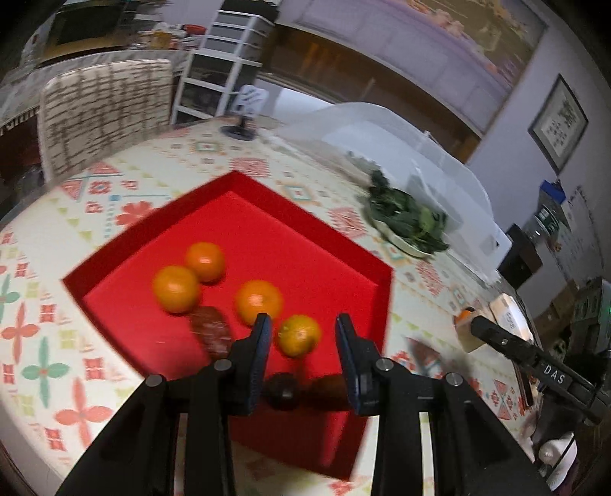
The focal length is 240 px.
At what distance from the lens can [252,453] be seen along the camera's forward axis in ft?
0.371

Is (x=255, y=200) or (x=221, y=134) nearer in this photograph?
(x=255, y=200)

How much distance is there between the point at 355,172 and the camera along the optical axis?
0.478 m

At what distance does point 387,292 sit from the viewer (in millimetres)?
243

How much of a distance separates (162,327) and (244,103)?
0.436 m

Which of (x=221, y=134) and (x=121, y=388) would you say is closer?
(x=121, y=388)

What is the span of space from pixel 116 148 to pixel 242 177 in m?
0.234

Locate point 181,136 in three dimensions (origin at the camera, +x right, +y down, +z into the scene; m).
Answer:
(-0.223, -0.223, 0.344)

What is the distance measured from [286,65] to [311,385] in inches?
69.09

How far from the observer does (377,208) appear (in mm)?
396

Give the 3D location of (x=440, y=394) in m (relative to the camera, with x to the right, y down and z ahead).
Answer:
(0.048, 0.048, 0.062)

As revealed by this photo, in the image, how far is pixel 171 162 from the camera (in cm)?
28.2

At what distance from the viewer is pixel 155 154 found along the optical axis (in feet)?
0.917

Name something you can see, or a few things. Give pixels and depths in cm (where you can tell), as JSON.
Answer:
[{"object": "dark round fruit", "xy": [283, 386], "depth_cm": 13.6}, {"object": "red tray", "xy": [237, 214], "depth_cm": 26.3}, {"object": "tissue pack", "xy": [510, 313]}, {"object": "clear mesh cover", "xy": [401, 137]}, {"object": "brown date", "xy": [328, 385]}, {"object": "red date", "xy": [211, 327], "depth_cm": 14.0}]

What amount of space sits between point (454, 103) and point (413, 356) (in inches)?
58.56

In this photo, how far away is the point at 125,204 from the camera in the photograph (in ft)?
0.656

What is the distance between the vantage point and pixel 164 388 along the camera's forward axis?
60 mm

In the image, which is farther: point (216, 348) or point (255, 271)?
point (255, 271)
